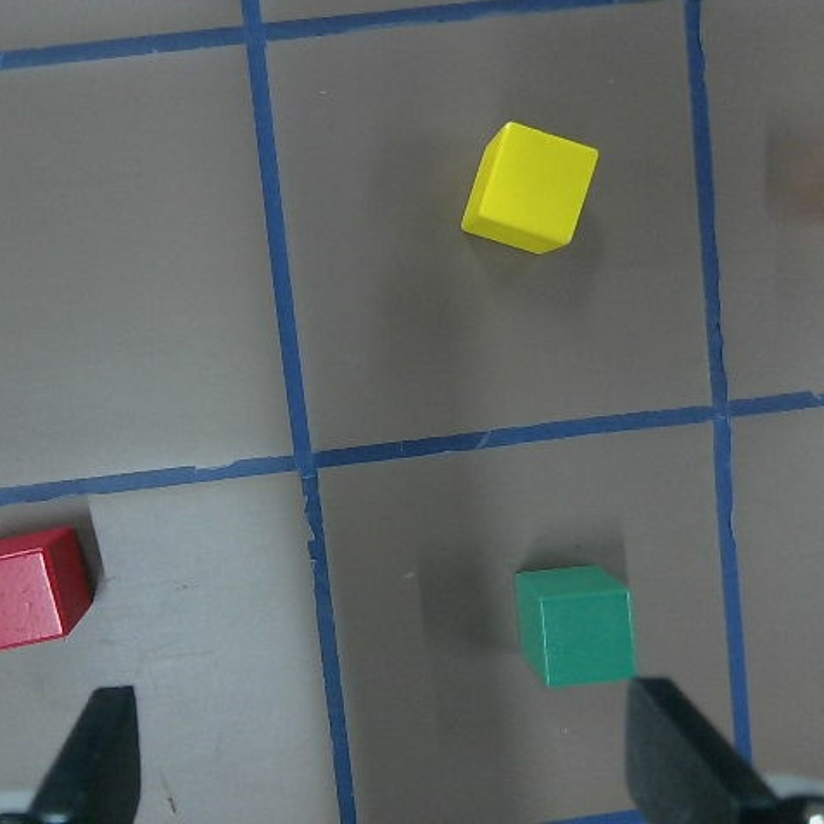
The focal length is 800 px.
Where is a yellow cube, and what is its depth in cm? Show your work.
Location: (526, 201)
Edge pixels: (512, 244), (548, 133)
Apparent span = sqrt((548 - 512)^2 + (244 - 133)^2) = 117 px
Actual span ≈ 5.8 cm
Depth = focal length * actual span / apparent span = 800 * 5.8 / 117 = 39.7 cm
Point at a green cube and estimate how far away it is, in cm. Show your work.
Location: (572, 608)
Edge pixels: (570, 567), (582, 682)
Apparent span = sqrt((582 - 570)^2 + (682 - 567)^2) = 116 px
Actual span ≈ 6.2 cm
Depth = focal length * actual span / apparent span = 800 * 6.2 / 116 = 42.8 cm
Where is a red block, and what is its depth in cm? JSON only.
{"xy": [26, 595], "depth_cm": 40.7}
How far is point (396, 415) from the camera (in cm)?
45.5
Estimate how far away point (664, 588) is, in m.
0.467
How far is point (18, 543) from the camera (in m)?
0.430
